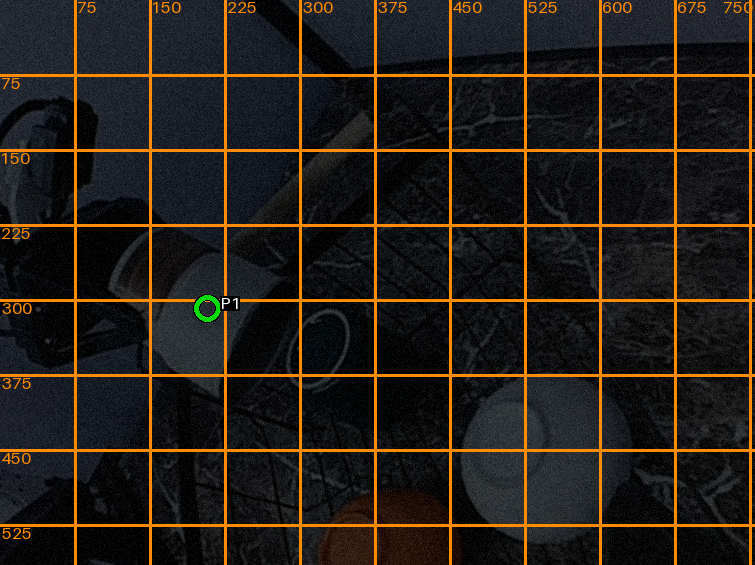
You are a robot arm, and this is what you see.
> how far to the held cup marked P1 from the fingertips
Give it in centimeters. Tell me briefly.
Something like 19.9 centimetres.
